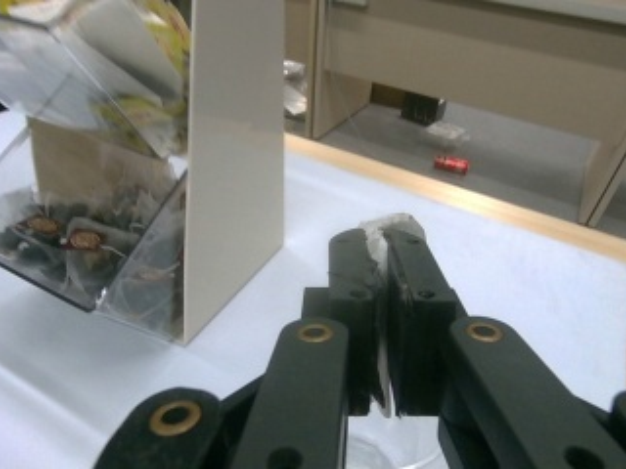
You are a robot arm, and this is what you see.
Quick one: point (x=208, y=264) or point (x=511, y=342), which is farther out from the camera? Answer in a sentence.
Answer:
The more distant is point (x=208, y=264).
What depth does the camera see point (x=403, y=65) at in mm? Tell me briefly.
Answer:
Depth: 1535 millimetres.
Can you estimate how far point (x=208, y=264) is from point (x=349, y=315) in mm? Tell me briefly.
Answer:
Approximately 213 millimetres.
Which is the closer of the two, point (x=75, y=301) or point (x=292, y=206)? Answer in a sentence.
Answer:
Point (x=75, y=301) is closer to the camera.
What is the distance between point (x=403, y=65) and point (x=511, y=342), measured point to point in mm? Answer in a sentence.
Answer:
I get 1628 millimetres.
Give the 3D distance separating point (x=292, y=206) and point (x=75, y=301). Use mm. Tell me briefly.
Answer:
Straight line: 233 millimetres.
